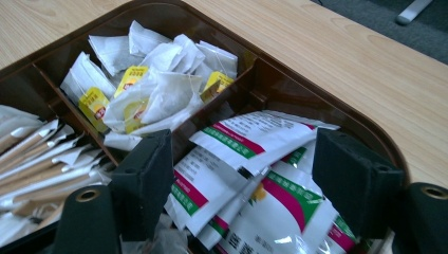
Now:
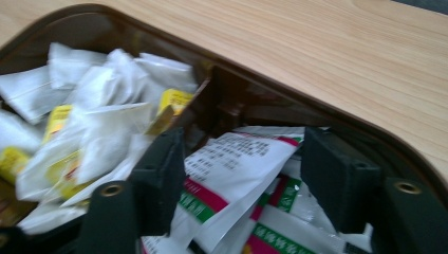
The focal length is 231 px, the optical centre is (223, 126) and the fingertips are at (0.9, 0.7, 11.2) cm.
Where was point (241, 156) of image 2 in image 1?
[273, 127]
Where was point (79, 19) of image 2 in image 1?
[159, 7]
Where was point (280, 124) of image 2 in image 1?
[300, 115]
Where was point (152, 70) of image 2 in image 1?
[207, 54]
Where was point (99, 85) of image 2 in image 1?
[170, 56]
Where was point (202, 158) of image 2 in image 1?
[242, 122]
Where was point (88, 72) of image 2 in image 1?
[157, 47]
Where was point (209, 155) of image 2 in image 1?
[248, 121]
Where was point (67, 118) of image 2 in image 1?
[144, 73]
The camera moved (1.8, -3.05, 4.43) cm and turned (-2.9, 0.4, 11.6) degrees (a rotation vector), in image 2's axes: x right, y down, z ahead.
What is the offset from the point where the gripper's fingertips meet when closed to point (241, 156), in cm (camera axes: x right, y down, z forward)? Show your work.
Match in image 1: (273, 127)
Lens distortion: small
Without the rotation = (273, 127) rotated by (2.9, -0.4, -11.6) degrees = (269, 105)
Shift in y = 105 - 156 = -51 px
Pixels from centre = 105 - 126 = -21 px
Depth = (focal length * move down - pixels from centre * move ahead) / shift = (231 * (-3.05) - (-21) * 4.43) / (-51) = (-704.55 - (-93.03)) / (-51) = -611.52 / (-51) = 12.0 cm
Right of the camera = (x - centre x) * depth / focal length = (241 - 223) * 12.0 / 231 = 0.9 cm
Down from the camera = (y - centre y) * depth / focal length = (156 - 126) * 12.0 / 231 = 1.6 cm
Offset = (right, down, depth) - fingertips = (0.9, 1.6, 12.0) - (0.9, 0.7, 11.2) = (0.0, 0.9, 0.8) cm
Between the fingers? maybe
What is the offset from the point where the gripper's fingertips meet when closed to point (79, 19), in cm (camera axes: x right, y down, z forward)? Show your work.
Match in image 1: (159, 7)
Lens distortion: small
Without the rotation = (159, 7) rotated by (2.9, -0.4, -11.6) degrees = (131, 8)
Shift in x = 131 - 79 = 52 px
Pixels from centre = 131 - 223 = -92 px
Depth = (focal length * move right - pixels from centre * move ahead) / shift = (231 * 1.8 - (-92) * 4.43) / 52 = (415.8 - (-407.56)) / 52 = 823.36 / 52 = 15.8 cm
Right of the camera: about -10.0 cm
Down from the camera: about -7.4 cm
Offset = (right, down, depth) - fingertips = (-10.0, -7.4, 15.8) - (0.9, 0.7, 11.2) = (-10.9, -8.1, 4.6) cm
Between the fingers? no
